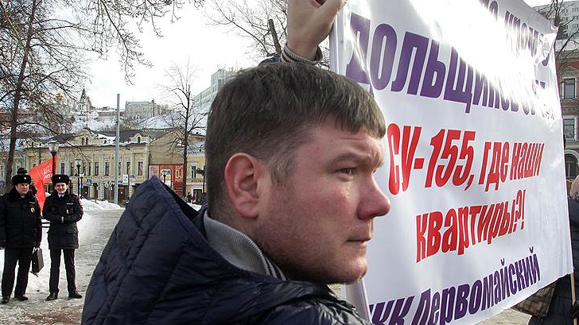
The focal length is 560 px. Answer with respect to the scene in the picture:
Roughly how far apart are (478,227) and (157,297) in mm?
1482

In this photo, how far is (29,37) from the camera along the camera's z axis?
16.3 metres

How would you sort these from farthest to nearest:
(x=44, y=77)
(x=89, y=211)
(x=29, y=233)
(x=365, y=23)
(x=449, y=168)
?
1. (x=89, y=211)
2. (x=44, y=77)
3. (x=29, y=233)
4. (x=449, y=168)
5. (x=365, y=23)

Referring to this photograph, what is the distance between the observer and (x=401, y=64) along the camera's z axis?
1.71 metres

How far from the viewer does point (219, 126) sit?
99 cm

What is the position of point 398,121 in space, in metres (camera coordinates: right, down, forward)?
(0.32, -0.12, 1.67)

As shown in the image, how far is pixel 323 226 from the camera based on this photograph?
0.94 metres

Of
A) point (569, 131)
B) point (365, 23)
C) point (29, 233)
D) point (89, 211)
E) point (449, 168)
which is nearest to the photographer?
point (365, 23)

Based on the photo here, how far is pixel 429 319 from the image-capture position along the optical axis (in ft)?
5.81

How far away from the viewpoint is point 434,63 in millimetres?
1856

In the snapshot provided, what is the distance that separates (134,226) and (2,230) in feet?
27.4

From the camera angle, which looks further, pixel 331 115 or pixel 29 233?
pixel 29 233

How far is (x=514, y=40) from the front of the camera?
8.24ft

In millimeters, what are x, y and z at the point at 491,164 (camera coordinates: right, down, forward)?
(777, 10, 2152)

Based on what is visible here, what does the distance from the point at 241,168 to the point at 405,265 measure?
874 mm

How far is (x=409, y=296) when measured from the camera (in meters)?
1.66

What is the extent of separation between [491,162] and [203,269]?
1590 mm

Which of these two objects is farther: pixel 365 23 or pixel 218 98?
pixel 365 23

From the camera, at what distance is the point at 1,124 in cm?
2156

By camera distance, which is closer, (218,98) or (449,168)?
(218,98)

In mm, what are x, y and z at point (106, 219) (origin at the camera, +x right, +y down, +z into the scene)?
(-9659, 3020, 29316)

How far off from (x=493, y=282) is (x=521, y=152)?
0.62 meters

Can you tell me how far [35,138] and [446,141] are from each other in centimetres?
2774
